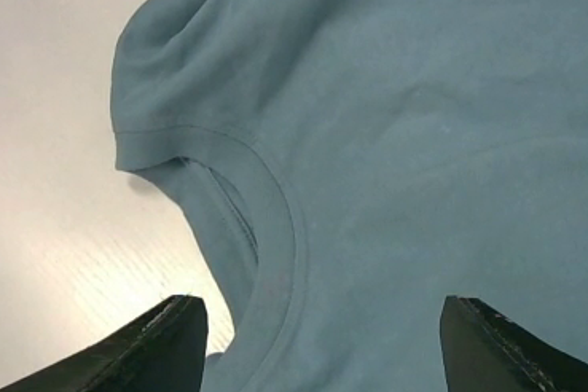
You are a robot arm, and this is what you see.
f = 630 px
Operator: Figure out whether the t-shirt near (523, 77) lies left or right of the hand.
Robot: Right
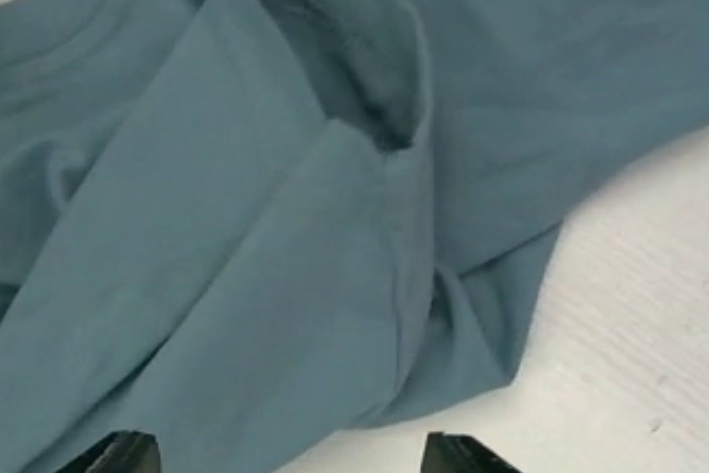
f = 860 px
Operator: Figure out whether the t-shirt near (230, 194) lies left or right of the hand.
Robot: Left
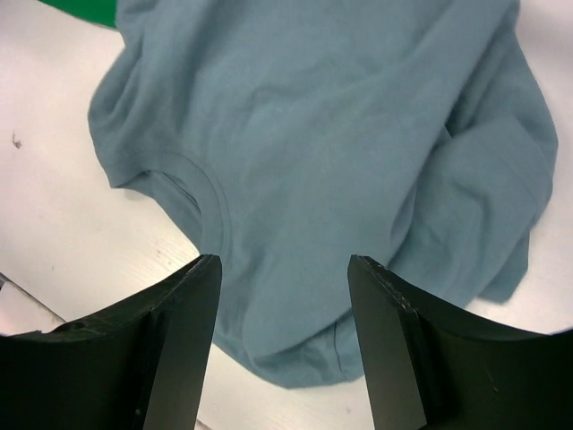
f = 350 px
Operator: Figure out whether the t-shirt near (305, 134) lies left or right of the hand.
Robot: Right
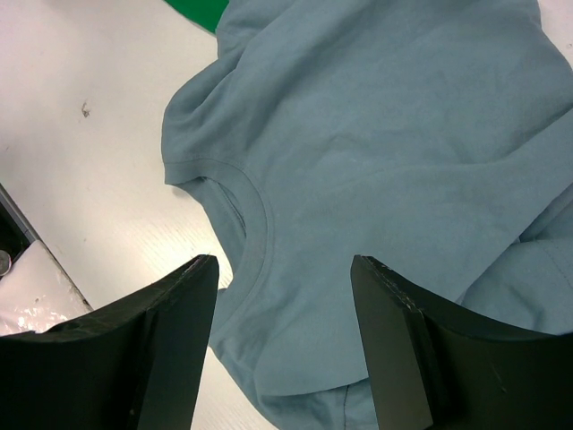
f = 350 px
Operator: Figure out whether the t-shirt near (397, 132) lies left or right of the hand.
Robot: Right
